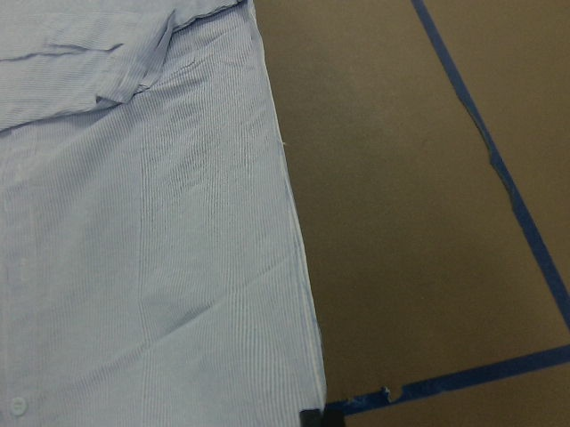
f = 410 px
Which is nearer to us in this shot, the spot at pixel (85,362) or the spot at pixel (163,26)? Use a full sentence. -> Comparing the spot at pixel (85,362) and the spot at pixel (163,26), the smaller distance from the camera belongs to the spot at pixel (85,362).
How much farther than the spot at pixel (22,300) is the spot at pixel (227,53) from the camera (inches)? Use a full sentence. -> The depth gap between the spot at pixel (22,300) and the farther spot at pixel (227,53) is 2.4 inches.
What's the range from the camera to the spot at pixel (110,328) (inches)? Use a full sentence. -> Measured from the camera, the spot at pixel (110,328) is 12.5 inches away.
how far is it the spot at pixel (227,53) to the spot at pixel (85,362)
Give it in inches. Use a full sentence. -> The distance separating the spot at pixel (227,53) and the spot at pixel (85,362) is roughly 11.8 inches.
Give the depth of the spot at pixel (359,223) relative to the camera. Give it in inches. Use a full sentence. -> The camera is separated from the spot at pixel (359,223) by 12.5 inches.
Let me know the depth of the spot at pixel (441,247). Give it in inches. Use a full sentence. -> The spot at pixel (441,247) lies at roughly 11.8 inches from the camera.
